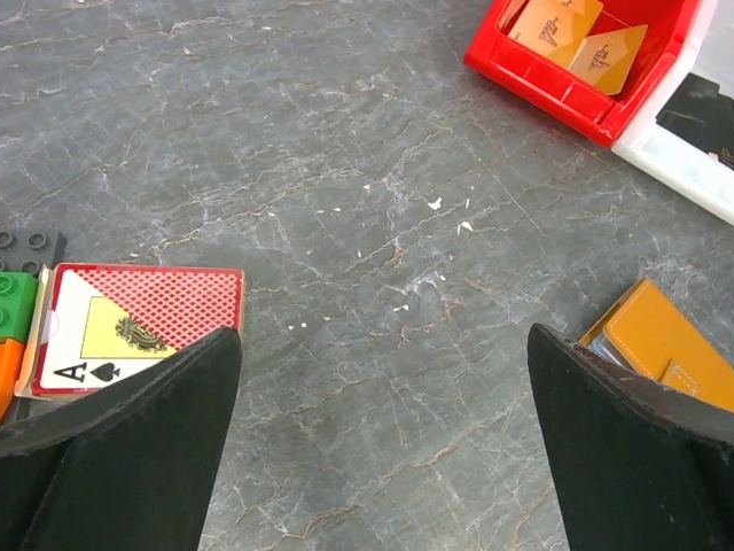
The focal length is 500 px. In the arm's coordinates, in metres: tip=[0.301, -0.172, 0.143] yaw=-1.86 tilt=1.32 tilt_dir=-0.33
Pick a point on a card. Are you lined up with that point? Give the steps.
Card: pixel (133, 312)
Spot straight below the gripper: (341, 412)
Offset right in the picture ≈ -0.107 m
Offset up in the picture ≈ 0.041 m
Picture right, in the arm's axes = (cos(yaw), sin(yaw)) = (cos(-1.86), sin(-1.86)) = (-0.285, -0.958)
Picture up, in the arm's axes = (-sin(yaw), cos(yaw)) = (0.958, -0.285)
Move = offset right * picture right + offset up * picture up = -0.107 * (-0.285, -0.958) + 0.041 * (0.958, -0.285) = (0.070, 0.091) m
Target = tip + move = (0.301, -0.172) + (0.070, 0.091) = (0.371, -0.081) m
Distance to move = sqrt(0.070^2 + 0.091^2) = 0.115 m
Lined up (within 0.02 m)? 0.115 >= 0.02, so no
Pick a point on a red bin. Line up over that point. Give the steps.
Red bin: pixel (595, 114)
Spot straight below the gripper: (341, 412)
Offset right in the picture ≈ 0.160 m
Offset up in the picture ≈ 0.194 m
Picture right, in the arm's axes = (cos(yaw), sin(yaw)) = (cos(-1.86), sin(-1.86)) = (-0.285, -0.958)
Picture up, in the arm's axes = (-sin(yaw), cos(yaw)) = (0.958, -0.285)
Move = offset right * picture right + offset up * picture up = 0.160 * (-0.285, -0.958) + 0.194 * (0.958, -0.285) = (0.140, -0.209) m
Target = tip + move = (0.301, -0.172) + (0.140, -0.209) = (0.441, -0.381) m
Distance to move = sqrt(0.140^2 + (-0.209)^2) = 0.252 m
Lined up already (within 0.02 m)? 0.252 >= 0.02, so no
